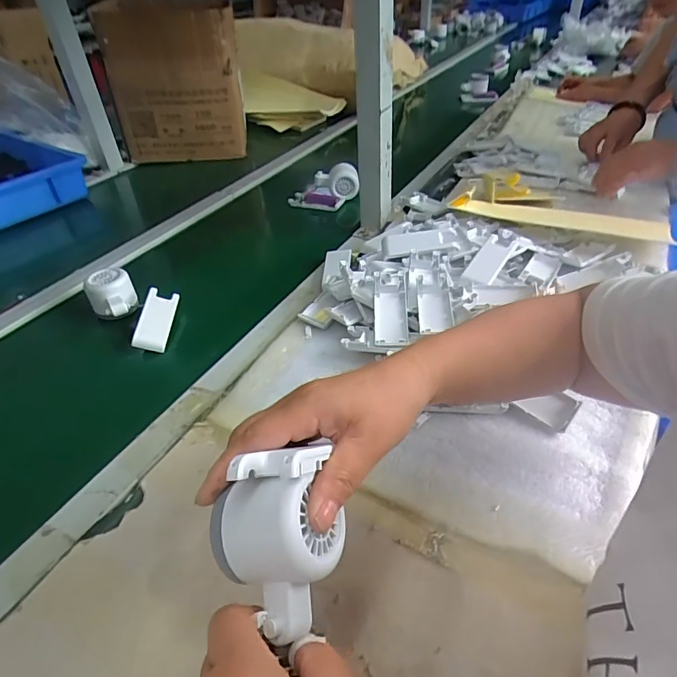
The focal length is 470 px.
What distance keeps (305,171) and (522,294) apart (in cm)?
81.1

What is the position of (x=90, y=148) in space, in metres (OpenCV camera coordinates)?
(-0.550, -0.421, 1.037)

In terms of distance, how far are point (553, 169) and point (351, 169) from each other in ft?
1.293

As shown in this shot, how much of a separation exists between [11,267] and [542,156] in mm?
1057

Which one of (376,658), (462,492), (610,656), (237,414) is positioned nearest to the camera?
(610,656)

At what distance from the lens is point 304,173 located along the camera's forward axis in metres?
1.217

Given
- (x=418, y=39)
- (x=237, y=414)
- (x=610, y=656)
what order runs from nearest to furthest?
(x=610, y=656) → (x=237, y=414) → (x=418, y=39)

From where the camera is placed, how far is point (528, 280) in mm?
589

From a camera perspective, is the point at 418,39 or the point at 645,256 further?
the point at 418,39

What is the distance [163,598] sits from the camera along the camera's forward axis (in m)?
0.359

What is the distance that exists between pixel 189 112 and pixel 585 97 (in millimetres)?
1015

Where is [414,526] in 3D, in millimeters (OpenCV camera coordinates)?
(63, 158, 392)

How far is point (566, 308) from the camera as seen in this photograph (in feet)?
1.201

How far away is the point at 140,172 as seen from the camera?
43.22 inches

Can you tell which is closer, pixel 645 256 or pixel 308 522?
pixel 308 522

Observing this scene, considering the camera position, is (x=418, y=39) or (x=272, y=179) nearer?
(x=272, y=179)

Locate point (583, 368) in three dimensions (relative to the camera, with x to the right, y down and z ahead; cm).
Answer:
(19.6, 2.4, 37.3)

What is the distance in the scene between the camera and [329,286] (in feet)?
2.053

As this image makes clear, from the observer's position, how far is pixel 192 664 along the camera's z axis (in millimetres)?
327

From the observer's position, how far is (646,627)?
8.49 inches

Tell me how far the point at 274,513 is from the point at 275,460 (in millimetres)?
26

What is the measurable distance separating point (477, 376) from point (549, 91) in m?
1.340

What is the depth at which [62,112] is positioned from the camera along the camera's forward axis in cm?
104.1
